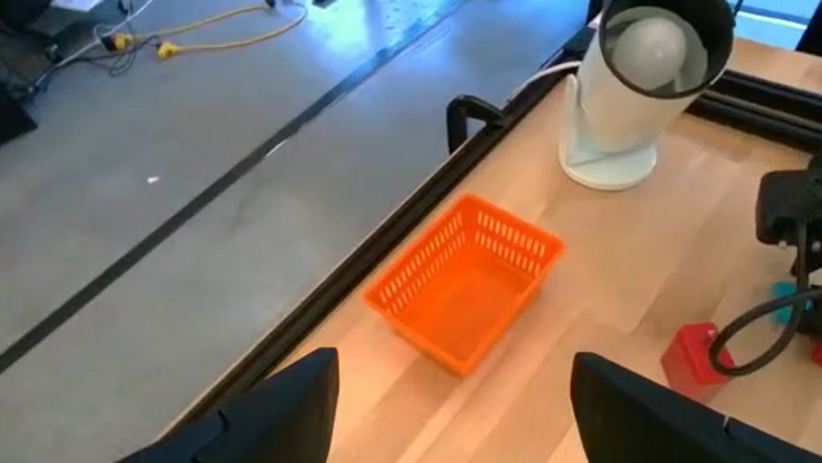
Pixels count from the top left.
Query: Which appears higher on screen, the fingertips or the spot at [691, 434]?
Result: the fingertips
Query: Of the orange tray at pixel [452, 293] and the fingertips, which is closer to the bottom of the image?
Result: the fingertips
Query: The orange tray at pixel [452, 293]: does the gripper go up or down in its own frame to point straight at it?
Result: down
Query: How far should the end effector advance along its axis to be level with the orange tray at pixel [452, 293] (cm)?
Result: 36.7
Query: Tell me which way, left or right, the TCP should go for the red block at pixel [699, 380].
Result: right
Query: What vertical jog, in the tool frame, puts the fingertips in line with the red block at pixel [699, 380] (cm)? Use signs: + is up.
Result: -13.8
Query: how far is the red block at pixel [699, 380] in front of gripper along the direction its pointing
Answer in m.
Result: 0.228
